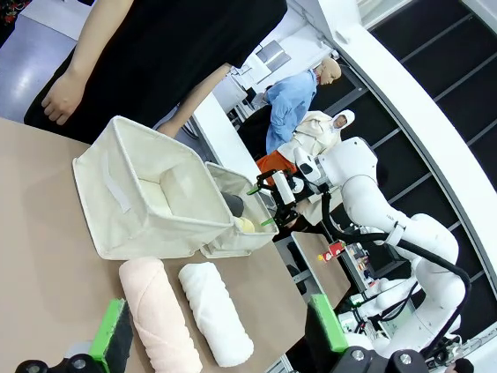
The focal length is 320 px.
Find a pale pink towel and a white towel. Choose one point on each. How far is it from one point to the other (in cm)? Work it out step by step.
Pale pink towel: at (160, 322), depth: about 45.3 cm
White towel: at (215, 312), depth: about 57.9 cm
Difference across the image: about 8.4 cm
Depth difference = 57.9 - 45.3 = 12.6 cm
Distance = sqrt(difference across the image^2 + depth difference^2) = sqrt(8.4^2 + 12.6^2) = 15.1 cm
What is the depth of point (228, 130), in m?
1.777
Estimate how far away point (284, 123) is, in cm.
195.7
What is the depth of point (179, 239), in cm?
59.2
